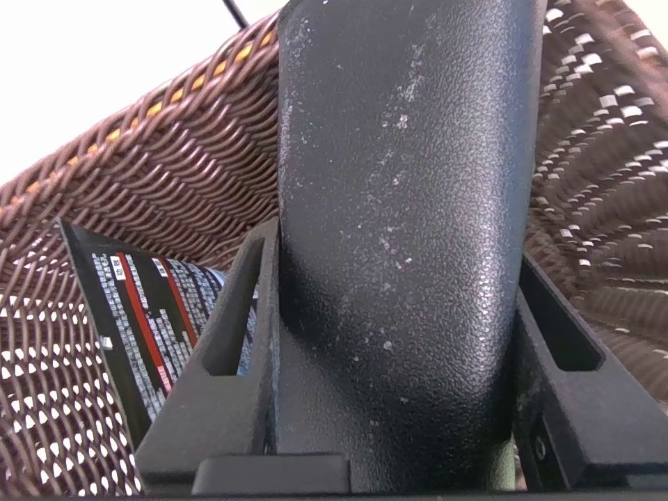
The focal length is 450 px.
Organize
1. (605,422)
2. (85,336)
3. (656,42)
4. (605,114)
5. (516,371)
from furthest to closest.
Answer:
(85,336)
(605,114)
(656,42)
(516,371)
(605,422)

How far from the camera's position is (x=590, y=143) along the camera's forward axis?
179 mm

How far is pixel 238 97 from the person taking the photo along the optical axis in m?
0.187

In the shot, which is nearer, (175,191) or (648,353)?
(648,353)

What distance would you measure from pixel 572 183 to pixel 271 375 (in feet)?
0.581

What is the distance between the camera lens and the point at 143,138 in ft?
0.603

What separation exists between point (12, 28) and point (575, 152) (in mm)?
422

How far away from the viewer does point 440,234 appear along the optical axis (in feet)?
0.289

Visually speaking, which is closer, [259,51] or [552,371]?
[552,371]

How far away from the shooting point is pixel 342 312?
0.326 feet

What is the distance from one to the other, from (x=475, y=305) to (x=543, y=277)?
0.023m

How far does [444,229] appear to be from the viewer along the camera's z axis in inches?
3.45

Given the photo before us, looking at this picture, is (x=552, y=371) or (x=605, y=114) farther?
(x=605, y=114)

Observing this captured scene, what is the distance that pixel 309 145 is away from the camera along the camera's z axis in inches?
4.06

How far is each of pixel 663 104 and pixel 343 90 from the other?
115 millimetres

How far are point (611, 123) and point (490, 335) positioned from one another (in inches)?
4.91

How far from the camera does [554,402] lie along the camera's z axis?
0.073m

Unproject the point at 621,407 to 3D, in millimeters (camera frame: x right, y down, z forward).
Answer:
(46, 25, 70)

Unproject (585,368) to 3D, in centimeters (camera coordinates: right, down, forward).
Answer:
(4.8, 2.2, 8.3)

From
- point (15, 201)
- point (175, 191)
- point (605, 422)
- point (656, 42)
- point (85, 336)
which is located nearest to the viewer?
point (605, 422)

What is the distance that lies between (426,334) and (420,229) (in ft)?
0.069

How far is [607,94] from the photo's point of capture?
16.0 cm

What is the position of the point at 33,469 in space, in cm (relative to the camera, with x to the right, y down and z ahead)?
(-12.6, 9.2, 18.9)
